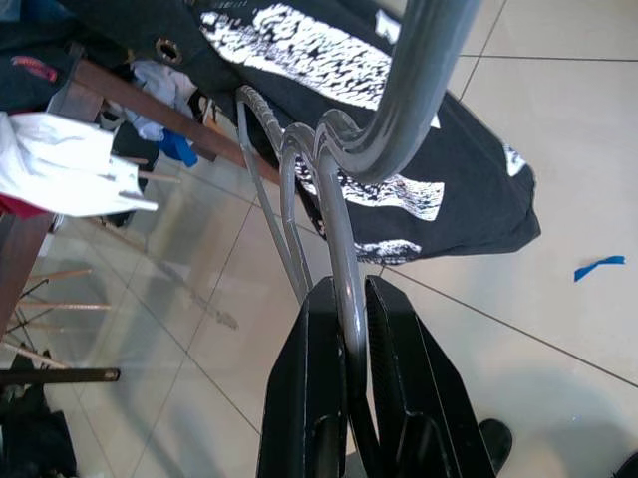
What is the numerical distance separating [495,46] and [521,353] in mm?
649

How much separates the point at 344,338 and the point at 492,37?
3.317 ft

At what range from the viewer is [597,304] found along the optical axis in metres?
0.690

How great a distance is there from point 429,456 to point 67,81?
0.792 m

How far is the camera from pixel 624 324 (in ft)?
2.193

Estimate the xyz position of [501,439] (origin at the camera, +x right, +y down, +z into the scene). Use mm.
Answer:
(339, 383, 742)

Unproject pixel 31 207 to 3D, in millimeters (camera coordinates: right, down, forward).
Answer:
(-467, -39, 662)

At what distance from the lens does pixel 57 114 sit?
0.672 m

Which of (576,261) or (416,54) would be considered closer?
(416,54)

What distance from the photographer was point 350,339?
0.263 ft

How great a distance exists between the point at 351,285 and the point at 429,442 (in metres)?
0.033

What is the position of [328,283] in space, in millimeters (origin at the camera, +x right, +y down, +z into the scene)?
(2, 12, 92)

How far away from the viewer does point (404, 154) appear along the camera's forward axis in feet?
0.214

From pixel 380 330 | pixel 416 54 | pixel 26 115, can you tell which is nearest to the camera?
pixel 416 54

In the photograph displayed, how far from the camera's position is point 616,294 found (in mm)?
677

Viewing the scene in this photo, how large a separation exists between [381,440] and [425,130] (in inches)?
2.15

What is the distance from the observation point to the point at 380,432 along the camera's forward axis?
0.073 meters

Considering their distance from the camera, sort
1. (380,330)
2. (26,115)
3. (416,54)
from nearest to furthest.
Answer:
(416,54)
(380,330)
(26,115)

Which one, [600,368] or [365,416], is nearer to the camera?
[365,416]

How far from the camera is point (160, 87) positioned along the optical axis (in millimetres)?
842

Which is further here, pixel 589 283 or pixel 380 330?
pixel 589 283

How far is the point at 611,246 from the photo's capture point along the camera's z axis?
702 millimetres
